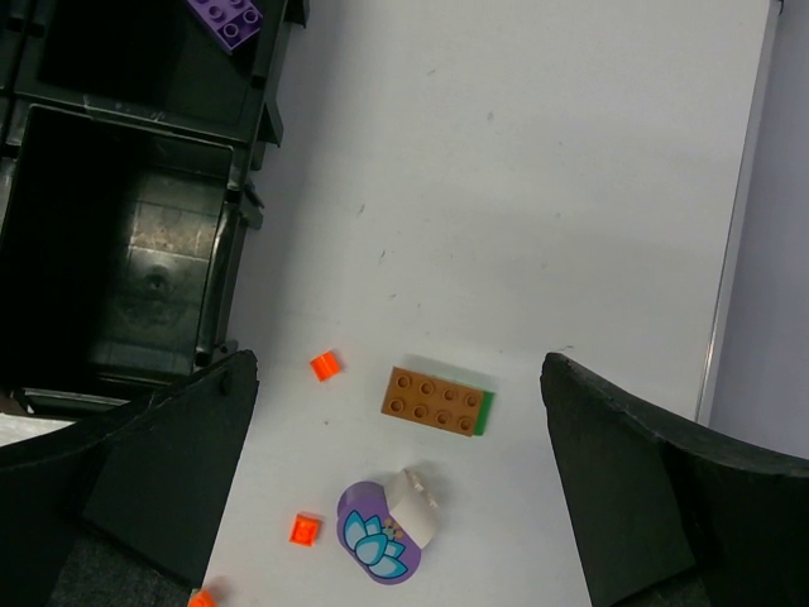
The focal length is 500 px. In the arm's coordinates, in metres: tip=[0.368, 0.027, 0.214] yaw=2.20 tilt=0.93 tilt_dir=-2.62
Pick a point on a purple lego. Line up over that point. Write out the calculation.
Purple lego: pixel (372, 536)
Where the gripper would land: (369, 340)
Error right in the image ≈ 0.000 m
Error up in the image ≈ -0.125 m
Image right, in the arm's axes = (cos(yaw), sin(yaw)) = (cos(2.20), sin(2.20)) = (-0.589, 0.808)
Image up, in the arm's axes = (-sin(yaw), cos(yaw)) = (-0.808, -0.589)
Move = error right * image right + error up * image up = 0.000 * (-0.589, 0.808) + (-0.125) * (-0.808, -0.589) = (0.101, 0.074) m
Goal = tip + move = (0.368, 0.027) + (0.101, 0.074) = (0.469, 0.101) m
Length of the move = sqrt(0.101^2 + 0.074^2) = 0.125 m
Already lined up (within 0.02 m)? 0.125 >= 0.02, so no
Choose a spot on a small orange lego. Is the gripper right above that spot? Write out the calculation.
Small orange lego: pixel (324, 366)
Where the gripper would land: (369, 340)
Error right in the image ≈ -0.032 m
Error up in the image ≈ -0.018 m
Image right, in the arm's axes = (cos(yaw), sin(yaw)) = (cos(2.20), sin(2.20)) = (-0.589, 0.808)
Image up, in the arm's axes = (-sin(yaw), cos(yaw)) = (-0.808, -0.589)
Move = error right * image right + error up * image up = -0.032 * (-0.589, 0.808) + (-0.018) * (-0.808, -0.589) = (0.033, -0.015) m
Goal = tip + move = (0.368, 0.027) + (0.033, -0.015) = (0.401, 0.012) m
Length of the move = sqrt(0.033^2 + (-0.015)^2) = 0.036 m
Lined up (within 0.02 m)? 0.036 >= 0.02, so no
